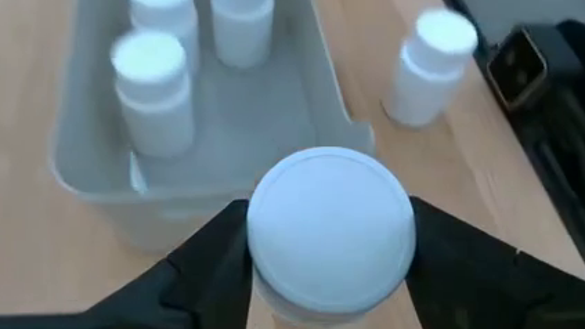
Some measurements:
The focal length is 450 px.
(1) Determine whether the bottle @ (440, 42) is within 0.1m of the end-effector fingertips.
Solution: no
